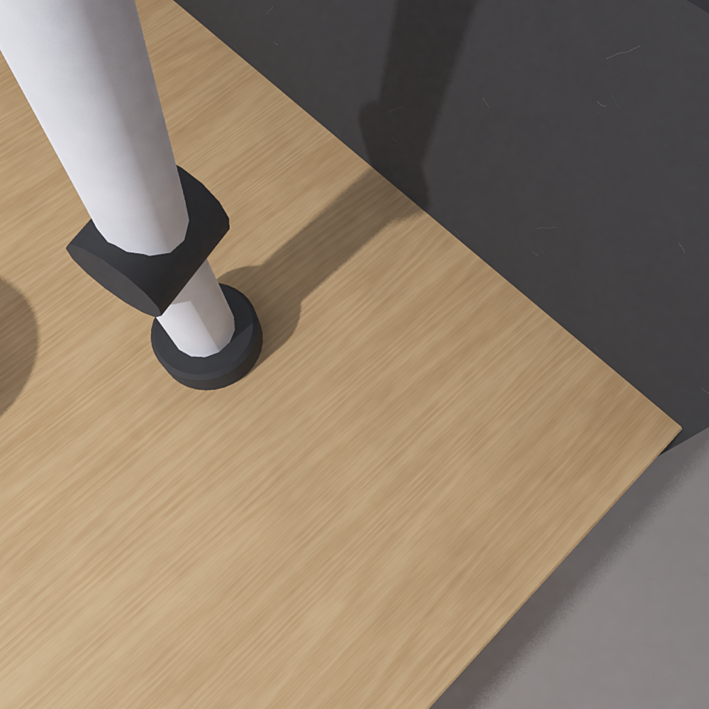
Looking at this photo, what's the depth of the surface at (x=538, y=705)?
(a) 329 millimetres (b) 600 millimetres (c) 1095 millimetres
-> c
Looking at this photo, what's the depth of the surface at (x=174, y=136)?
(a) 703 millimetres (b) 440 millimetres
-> a
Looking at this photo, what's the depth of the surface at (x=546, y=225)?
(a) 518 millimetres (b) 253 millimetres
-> a
